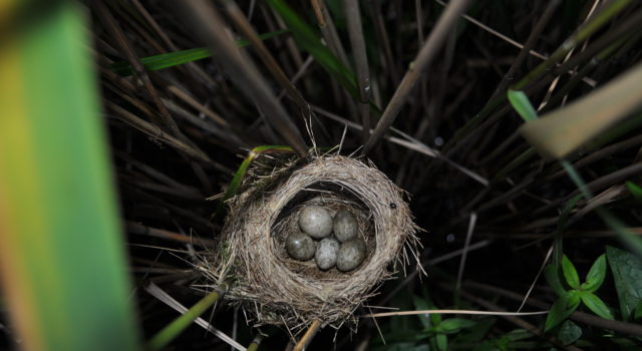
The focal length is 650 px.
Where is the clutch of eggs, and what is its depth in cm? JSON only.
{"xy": [328, 243], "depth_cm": 38.8}
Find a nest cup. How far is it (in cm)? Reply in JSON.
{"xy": [303, 280], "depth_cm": 32.8}
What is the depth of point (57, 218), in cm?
16.3
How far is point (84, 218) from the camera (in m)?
0.163
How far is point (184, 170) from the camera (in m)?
0.434
